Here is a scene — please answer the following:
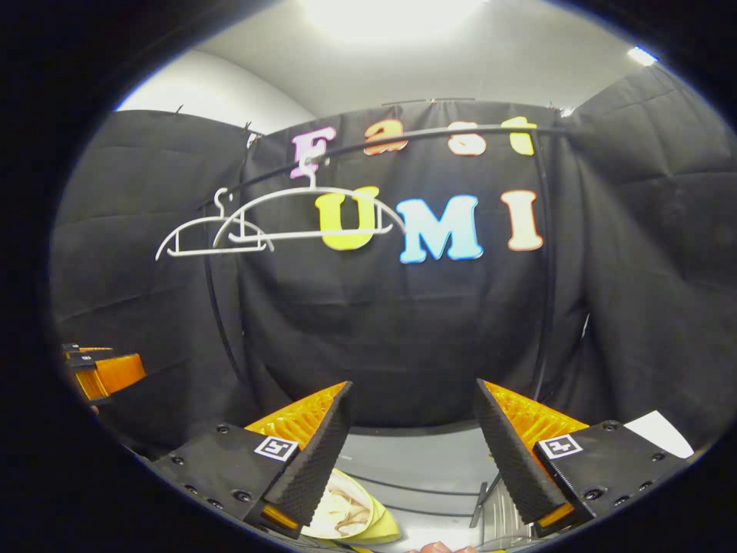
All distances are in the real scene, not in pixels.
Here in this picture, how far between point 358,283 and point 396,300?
7.60 inches

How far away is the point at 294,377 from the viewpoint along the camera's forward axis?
118.2cm

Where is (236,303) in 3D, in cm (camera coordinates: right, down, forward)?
(-72.0, 15.7, 119.2)

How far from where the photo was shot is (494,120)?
34.77 inches

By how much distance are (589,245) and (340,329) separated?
3.766ft

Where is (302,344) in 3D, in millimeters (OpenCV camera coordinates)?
(-340, 379, 1166)

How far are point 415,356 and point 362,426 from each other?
0.594m

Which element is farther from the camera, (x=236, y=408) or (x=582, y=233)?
(x=236, y=408)

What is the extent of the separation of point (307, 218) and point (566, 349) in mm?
1428

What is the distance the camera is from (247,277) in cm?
120.3

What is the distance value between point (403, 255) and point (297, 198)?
2.125 ft

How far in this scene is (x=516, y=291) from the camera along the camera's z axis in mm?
893

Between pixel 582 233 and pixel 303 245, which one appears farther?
pixel 303 245

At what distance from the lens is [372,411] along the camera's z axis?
109.8 centimetres

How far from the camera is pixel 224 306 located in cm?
112.8

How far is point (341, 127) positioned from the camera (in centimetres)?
110.9

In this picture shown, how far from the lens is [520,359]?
3.003 feet

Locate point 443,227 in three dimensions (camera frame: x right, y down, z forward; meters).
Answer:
(0.308, -0.235, 0.976)

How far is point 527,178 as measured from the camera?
0.855 m

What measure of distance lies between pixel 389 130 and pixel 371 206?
489mm
